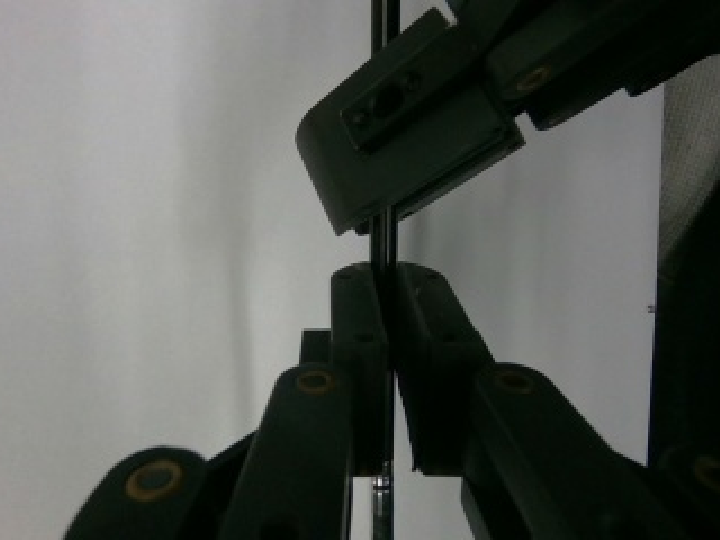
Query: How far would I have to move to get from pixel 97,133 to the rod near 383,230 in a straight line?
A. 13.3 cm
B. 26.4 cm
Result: A. 13.3 cm
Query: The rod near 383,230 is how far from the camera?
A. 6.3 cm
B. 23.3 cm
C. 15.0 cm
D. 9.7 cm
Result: D. 9.7 cm
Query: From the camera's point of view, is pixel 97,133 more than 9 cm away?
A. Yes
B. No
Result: A. Yes
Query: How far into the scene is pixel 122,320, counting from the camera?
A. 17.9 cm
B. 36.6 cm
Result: A. 17.9 cm
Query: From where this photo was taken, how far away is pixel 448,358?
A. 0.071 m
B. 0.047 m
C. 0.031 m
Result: A. 0.071 m
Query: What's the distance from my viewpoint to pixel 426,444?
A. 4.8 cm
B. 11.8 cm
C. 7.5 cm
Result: C. 7.5 cm
